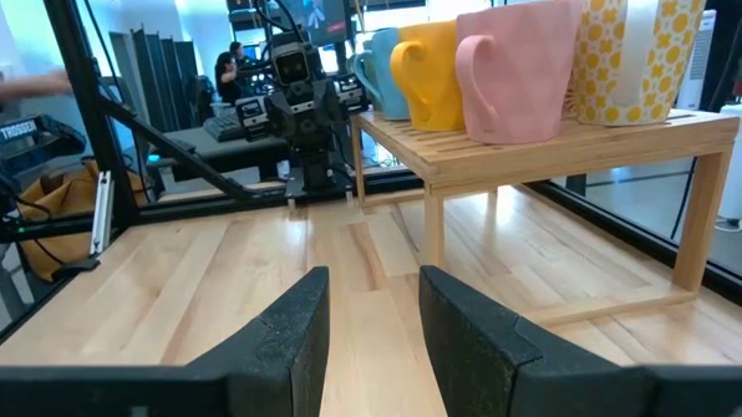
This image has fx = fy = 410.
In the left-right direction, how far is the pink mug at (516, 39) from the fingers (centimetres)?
right by 10.9
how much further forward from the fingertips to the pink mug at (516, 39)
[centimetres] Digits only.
20.8
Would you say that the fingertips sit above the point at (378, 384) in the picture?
yes
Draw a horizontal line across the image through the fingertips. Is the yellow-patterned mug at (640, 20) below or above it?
above
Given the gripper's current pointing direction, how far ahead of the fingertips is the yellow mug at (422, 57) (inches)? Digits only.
11.7
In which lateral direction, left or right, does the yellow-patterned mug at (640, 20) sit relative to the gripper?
right
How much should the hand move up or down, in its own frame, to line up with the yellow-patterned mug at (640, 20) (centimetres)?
up by 8.2
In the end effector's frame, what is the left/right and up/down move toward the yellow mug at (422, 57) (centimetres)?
right by 6.1, up by 5.8
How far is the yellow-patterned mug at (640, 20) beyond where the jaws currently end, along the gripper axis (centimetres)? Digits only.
20.9
